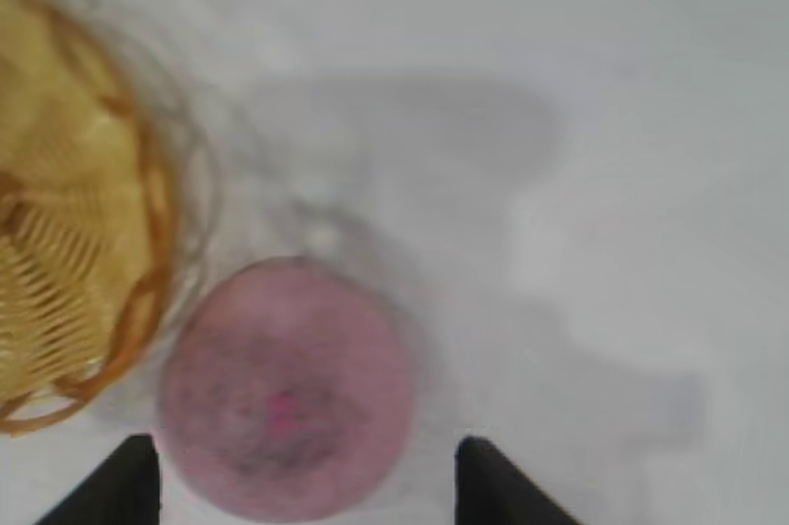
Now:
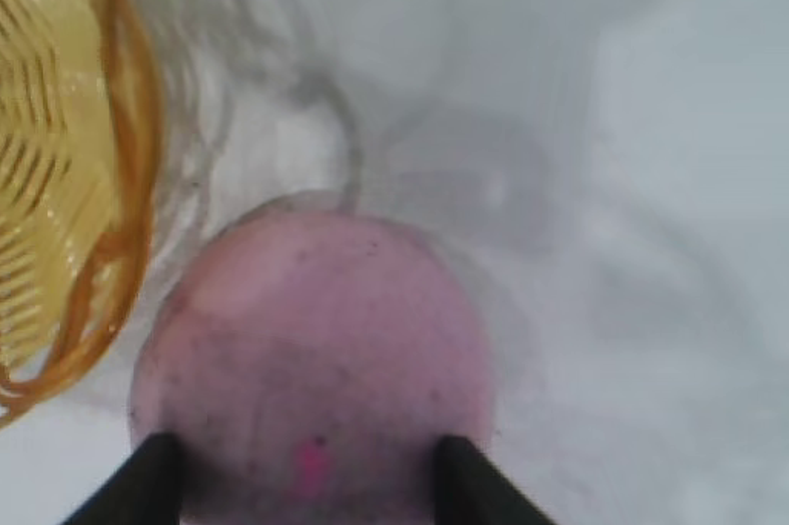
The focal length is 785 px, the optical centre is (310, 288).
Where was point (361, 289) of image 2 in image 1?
[309, 308]
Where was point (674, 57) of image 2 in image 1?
[508, 158]
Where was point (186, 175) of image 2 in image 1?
[190, 250]
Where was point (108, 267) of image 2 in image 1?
[142, 304]
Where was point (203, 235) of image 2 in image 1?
[202, 292]
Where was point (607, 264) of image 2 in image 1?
[481, 297]
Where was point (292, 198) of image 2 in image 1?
[263, 262]
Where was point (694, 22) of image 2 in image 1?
[518, 135]
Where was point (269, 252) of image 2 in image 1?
[248, 289]
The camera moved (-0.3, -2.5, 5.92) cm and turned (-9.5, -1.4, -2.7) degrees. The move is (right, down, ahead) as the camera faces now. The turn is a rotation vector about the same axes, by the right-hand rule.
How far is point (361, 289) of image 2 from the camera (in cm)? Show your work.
Match in image 1: (309, 308)
Lens distortion: small
Corrected for the turn = (309, 308) rotated by (9.5, 1.4, 2.7) degrees = (330, 178)
Disparity in y = 178 − 289 = -111 px
Pixels from centre = 178 − 288 = -110 px
Depth = (focal length × move down − pixels from centre × move ahead) / disparity = (785 × (-2.5) − (-110) × 5.92) / (-111) = (-1962.5 − (-651.2)) / (-111) = -1311.3 / (-111) = 11.8 cm
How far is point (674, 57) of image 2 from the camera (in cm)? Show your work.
Match in image 1: (508, 158)
Lens distortion: small
Corrected for the turn = (508, 158) rotated by (9.5, 1.4, 2.7) degrees = (547, 28)
Disparity in x = 547 − 674 = -127 px
Pixels from centre = 547 − 310 = 237 px
Depth = (focal length × move right − pixels from centre × move ahead) / disparity = (785 × (-0.3) − 237 × 5.92) / (-127) = (-235.5 − 1403.04) / (-127) = -1638.54 / (-127) = 12.9 cm
